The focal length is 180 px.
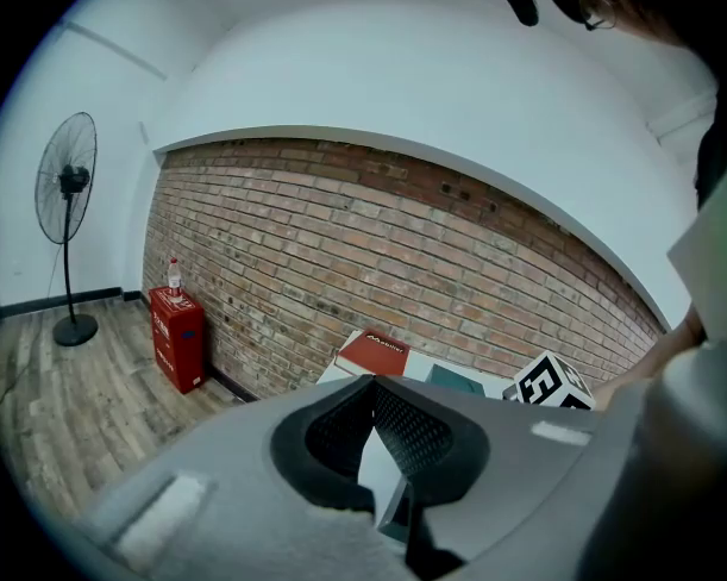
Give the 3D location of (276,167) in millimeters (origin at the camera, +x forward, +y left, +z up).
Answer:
(690, 403, 568)

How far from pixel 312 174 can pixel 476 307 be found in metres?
0.845

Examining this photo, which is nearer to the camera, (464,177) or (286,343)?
(464,177)

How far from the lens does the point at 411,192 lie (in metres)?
0.603

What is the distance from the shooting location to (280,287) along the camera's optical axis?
0.745 metres

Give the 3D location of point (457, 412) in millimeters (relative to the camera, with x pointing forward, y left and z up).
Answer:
(55, -35, -46)

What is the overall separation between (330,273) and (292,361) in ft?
1.507

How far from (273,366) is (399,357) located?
66.7cm

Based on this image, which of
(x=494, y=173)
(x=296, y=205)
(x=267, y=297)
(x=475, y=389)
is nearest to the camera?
(x=475, y=389)

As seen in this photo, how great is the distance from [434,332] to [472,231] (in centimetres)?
40.4

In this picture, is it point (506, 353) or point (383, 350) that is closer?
point (383, 350)

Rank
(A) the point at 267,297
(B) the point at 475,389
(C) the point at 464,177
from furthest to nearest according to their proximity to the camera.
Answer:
(A) the point at 267,297 > (C) the point at 464,177 > (B) the point at 475,389

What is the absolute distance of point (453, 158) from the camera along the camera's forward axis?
0.458 m

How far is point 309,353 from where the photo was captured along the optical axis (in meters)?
0.756

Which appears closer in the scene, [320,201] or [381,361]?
[381,361]

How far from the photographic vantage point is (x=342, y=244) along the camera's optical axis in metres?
0.672

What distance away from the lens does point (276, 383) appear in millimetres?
829

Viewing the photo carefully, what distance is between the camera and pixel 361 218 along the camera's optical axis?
0.648 m

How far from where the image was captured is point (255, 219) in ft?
2.417

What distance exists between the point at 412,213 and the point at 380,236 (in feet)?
0.474

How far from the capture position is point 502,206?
1.775 ft

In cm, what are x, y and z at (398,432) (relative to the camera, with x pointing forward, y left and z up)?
(7.1, -1.6, -6.7)

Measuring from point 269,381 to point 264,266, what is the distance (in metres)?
0.604
